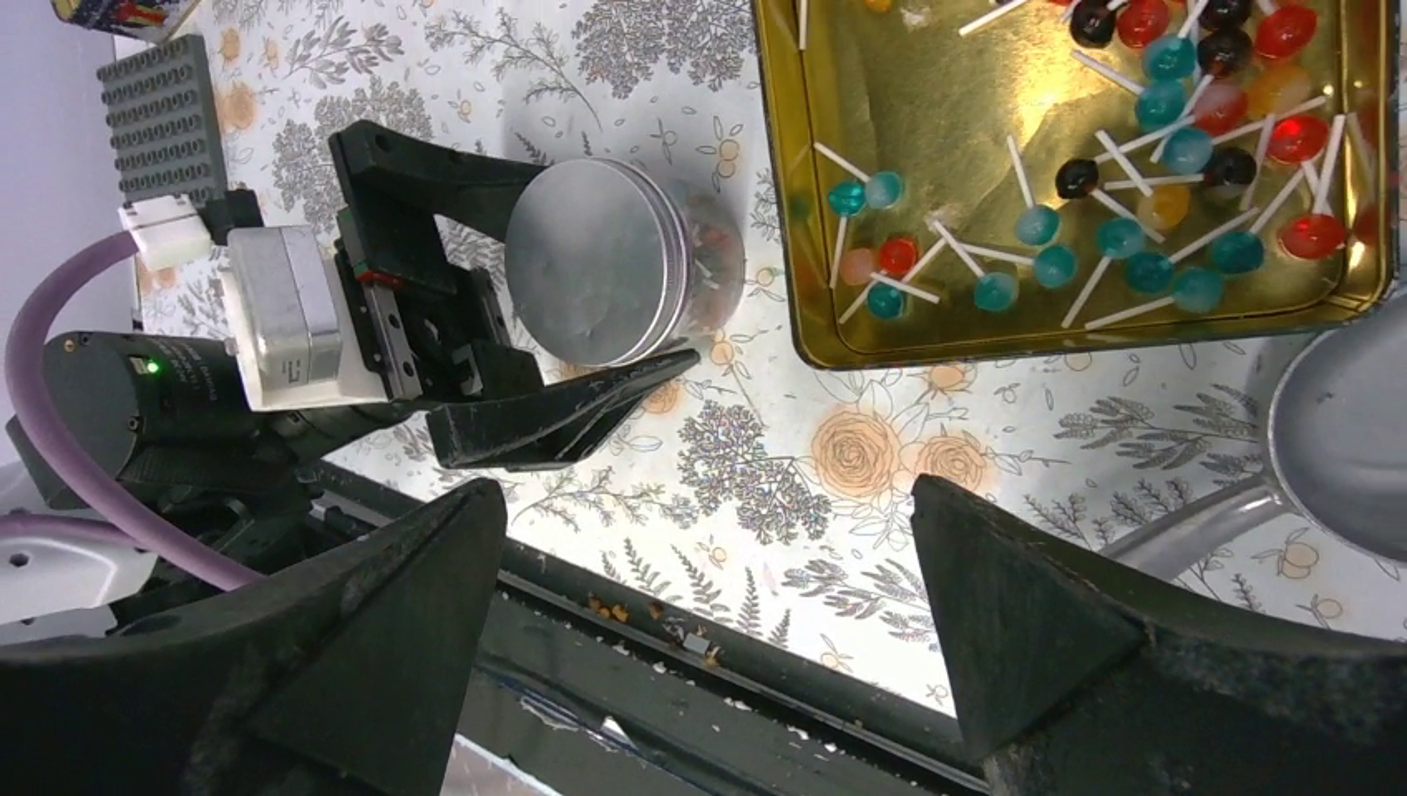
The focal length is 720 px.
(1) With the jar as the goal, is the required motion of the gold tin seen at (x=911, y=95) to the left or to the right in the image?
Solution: left
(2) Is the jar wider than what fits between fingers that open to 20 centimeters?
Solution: nope
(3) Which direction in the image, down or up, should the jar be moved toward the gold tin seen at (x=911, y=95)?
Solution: up
